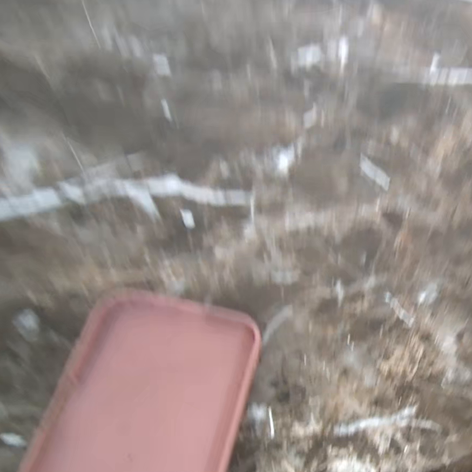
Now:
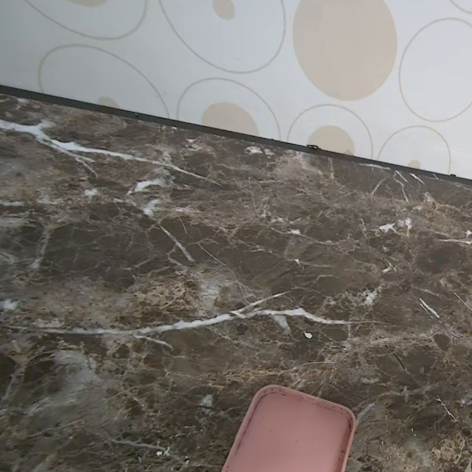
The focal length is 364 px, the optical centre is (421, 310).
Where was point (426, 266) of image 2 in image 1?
[371, 112]
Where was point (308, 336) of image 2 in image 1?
[187, 217]
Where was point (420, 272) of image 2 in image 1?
[361, 120]
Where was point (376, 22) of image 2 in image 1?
out of view
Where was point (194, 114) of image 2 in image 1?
out of view
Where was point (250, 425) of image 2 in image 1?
[98, 350]
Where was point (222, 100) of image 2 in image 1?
out of view
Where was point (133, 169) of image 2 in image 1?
out of view
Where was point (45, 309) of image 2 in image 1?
out of view
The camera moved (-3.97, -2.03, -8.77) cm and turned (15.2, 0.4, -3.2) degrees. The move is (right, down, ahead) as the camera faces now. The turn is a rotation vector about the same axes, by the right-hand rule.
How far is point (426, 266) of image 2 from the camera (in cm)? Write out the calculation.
Match in image 1: (371, 112)
Lens distortion: small, but non-square pixels can throw off triangulation
Depth: about 38.5 cm
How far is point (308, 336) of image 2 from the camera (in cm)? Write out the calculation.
Match in image 1: (187, 217)
Lens distortion: small, but non-square pixels can throw off triangulation
Depth: about 29.9 cm
